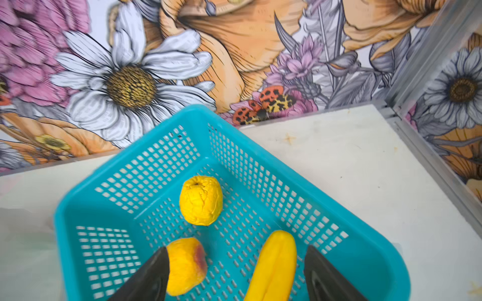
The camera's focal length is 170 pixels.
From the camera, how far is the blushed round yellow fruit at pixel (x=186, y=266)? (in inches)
Approximately 8.4 in.
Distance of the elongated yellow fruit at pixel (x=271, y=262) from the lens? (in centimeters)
About 20.5 cm.
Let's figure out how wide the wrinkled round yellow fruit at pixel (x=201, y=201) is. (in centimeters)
Roughly 6.5 cm.
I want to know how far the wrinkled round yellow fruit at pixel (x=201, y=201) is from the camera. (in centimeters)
The wrinkled round yellow fruit at pixel (x=201, y=201) sits about 24.1 cm away.
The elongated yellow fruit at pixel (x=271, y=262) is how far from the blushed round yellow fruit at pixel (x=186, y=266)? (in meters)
It's about 0.106 m.
